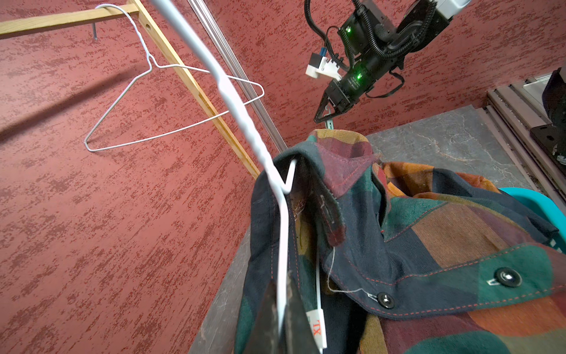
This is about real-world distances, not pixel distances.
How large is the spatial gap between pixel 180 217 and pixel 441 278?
1.819 ft

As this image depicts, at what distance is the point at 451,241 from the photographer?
168 mm

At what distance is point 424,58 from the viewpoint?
59.2 cm

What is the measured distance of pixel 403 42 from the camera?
1.114 ft

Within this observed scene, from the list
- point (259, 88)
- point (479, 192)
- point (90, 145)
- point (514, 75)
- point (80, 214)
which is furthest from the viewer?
point (259, 88)

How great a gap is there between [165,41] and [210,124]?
0.275 m

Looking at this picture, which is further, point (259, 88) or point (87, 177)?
point (259, 88)

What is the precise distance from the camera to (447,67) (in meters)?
0.588

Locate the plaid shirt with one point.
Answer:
(428, 245)

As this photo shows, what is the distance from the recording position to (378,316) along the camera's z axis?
152 millimetres

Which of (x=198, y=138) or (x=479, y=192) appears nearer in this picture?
(x=479, y=192)

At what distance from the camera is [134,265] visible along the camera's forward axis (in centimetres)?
44.3

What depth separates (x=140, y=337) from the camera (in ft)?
1.416

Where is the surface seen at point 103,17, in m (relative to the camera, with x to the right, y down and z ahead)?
(-0.297, -0.247, 0.332)

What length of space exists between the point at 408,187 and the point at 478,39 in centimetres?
57.8

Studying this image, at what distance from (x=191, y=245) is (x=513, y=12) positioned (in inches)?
38.80

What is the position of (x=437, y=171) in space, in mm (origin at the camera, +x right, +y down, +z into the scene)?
(187, -5, 237)

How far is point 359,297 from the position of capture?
6.00 inches
